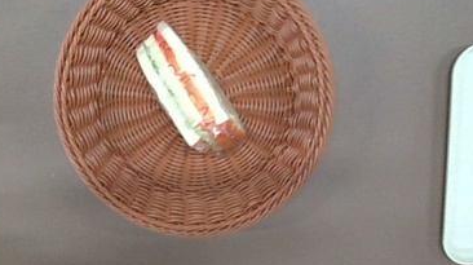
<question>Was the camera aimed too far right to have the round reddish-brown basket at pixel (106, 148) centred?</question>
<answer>Yes.</answer>
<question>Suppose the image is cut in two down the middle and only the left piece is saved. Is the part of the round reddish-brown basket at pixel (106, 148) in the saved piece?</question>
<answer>Yes.</answer>
